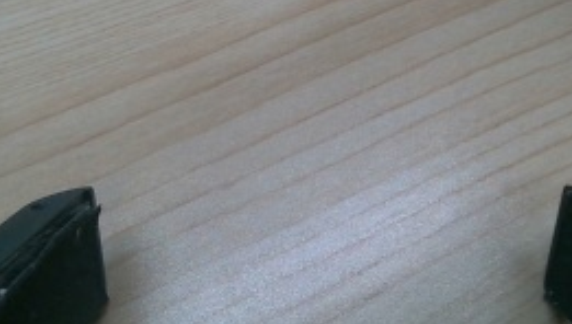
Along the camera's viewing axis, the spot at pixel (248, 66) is 131 mm out.
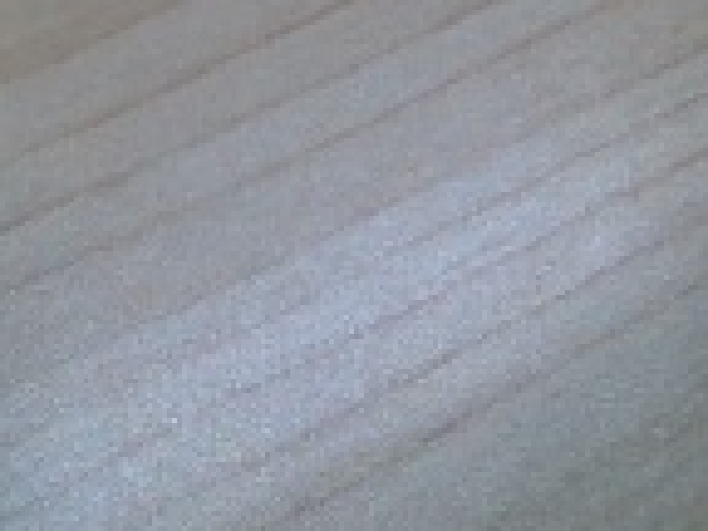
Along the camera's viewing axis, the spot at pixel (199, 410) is 105 mm out.
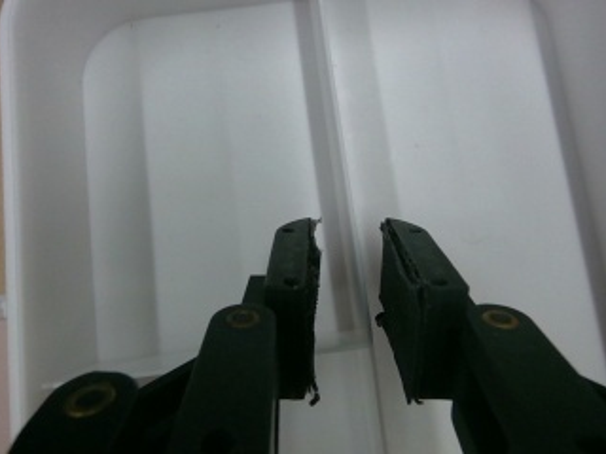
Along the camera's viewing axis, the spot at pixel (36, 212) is 100 mm out.
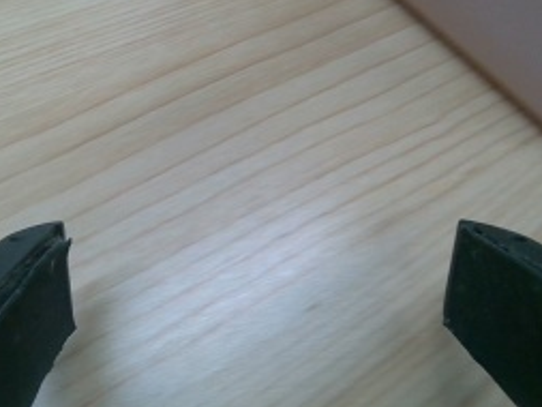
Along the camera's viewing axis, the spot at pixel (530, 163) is 154 mm out.
